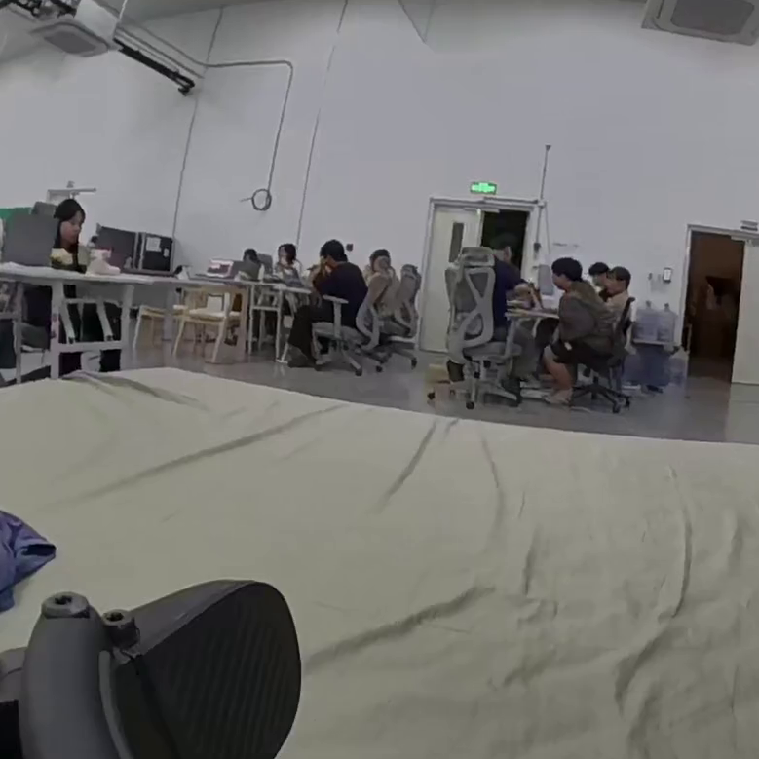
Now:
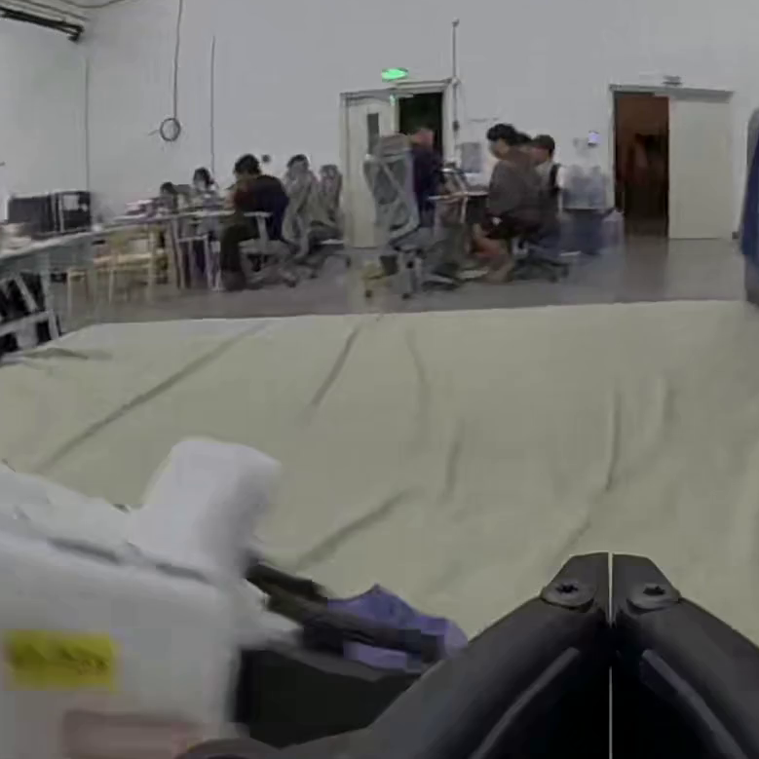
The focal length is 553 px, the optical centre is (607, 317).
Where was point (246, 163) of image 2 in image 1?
[332, 247]
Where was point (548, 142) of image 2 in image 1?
[624, 275]
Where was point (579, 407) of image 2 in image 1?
[651, 533]
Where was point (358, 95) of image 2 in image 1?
[446, 203]
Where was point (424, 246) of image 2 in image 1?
[494, 359]
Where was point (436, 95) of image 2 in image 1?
[522, 215]
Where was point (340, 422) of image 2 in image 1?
[418, 512]
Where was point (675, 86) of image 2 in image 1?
[752, 231]
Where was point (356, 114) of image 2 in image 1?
[442, 220]
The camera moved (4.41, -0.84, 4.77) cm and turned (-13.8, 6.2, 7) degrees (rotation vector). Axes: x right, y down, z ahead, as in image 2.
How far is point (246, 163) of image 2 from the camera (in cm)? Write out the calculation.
Same point in image 1: (332, 247)
Lens distortion: too large to triangulate
Depth: about 417.5 cm
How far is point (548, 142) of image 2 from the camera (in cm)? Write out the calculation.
Same point in image 1: (624, 275)
Lens distortion: small
Without the rotation = (624, 275) rotated by (13.8, -6.2, -7) degrees = (549, 138)
Disparity in y = 138 - 142 = -4 px, too small to triangulate
Depth: about 499.7 cm
